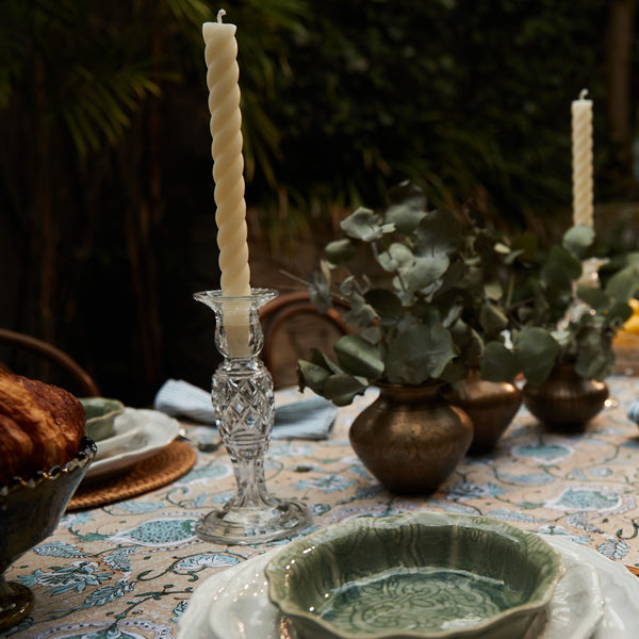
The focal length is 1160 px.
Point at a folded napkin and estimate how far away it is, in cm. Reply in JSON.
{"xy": [285, 415], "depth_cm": 118.8}
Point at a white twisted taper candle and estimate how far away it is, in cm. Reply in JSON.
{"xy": [228, 178], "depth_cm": 86.9}
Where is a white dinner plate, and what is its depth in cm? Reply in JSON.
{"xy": [133, 442], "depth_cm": 108.8}
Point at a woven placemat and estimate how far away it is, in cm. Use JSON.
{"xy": [137, 477], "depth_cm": 103.8}
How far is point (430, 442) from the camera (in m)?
0.938
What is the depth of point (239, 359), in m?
0.894
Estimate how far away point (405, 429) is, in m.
0.943
